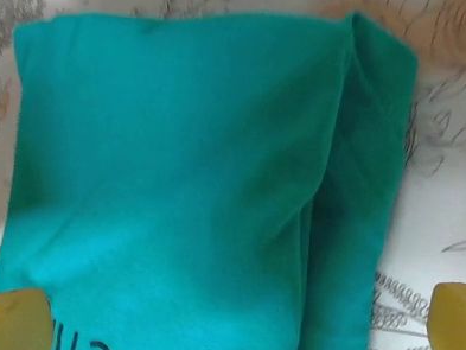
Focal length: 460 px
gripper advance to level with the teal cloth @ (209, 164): 4.8 centimeters
